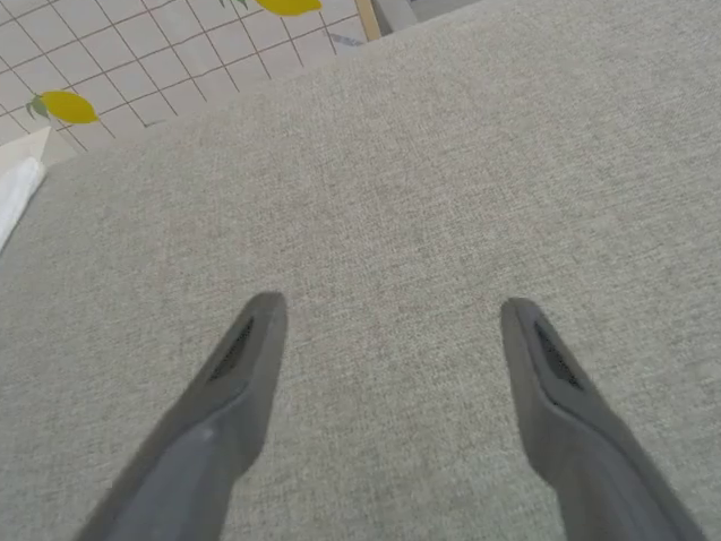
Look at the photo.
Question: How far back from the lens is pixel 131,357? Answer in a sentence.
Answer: In this image, the depth of pixel 131,357 is roughly 0.177m.

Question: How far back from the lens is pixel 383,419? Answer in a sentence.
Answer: In this image, the depth of pixel 383,419 is roughly 0.139m.

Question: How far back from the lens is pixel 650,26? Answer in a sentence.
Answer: In this image, the depth of pixel 650,26 is roughly 0.208m.

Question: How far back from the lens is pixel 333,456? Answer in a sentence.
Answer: In this image, the depth of pixel 333,456 is roughly 0.137m.

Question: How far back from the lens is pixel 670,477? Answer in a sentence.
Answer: In this image, the depth of pixel 670,477 is roughly 0.113m.

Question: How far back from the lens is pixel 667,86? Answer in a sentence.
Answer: In this image, the depth of pixel 667,86 is roughly 0.184m.

